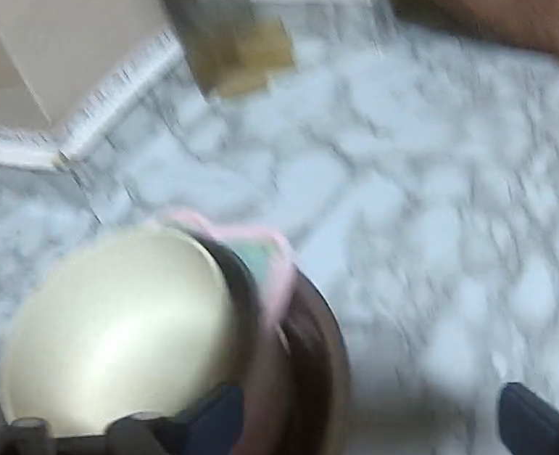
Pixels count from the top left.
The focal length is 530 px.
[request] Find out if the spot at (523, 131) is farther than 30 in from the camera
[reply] no
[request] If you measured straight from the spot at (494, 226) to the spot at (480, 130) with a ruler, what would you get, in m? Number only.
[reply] 0.09
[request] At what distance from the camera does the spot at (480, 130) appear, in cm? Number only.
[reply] 36
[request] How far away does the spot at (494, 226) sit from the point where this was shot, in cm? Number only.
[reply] 30
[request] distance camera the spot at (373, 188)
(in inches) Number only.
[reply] 14
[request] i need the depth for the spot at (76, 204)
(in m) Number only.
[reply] 0.41
